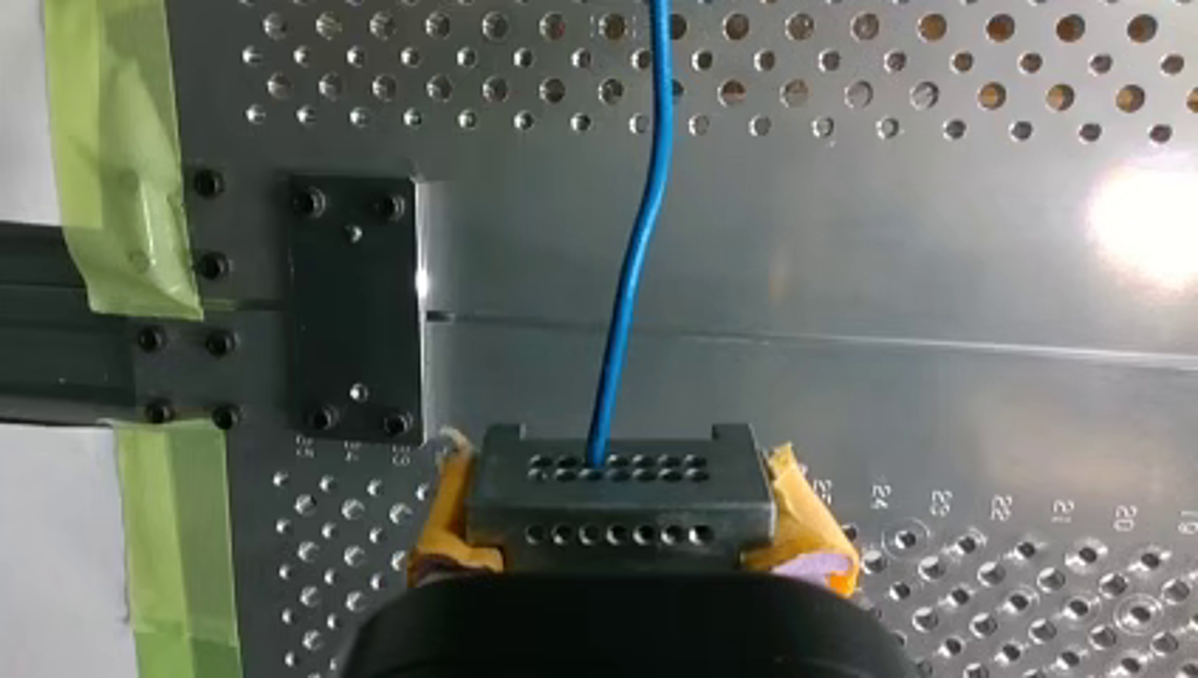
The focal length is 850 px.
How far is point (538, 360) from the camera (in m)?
0.312
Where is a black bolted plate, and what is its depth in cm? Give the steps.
Pixel: (351, 303)
Edges: (351, 176), (351, 439)
Size in the image = 439 − 176 = 263 px
Actual size ≈ 9.9 cm
Distance = focal length × actual size ÷ size in the image = 850 × 9.9 ÷ 263 = 32.0 cm
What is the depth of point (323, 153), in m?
0.307
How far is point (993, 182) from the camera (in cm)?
27.1
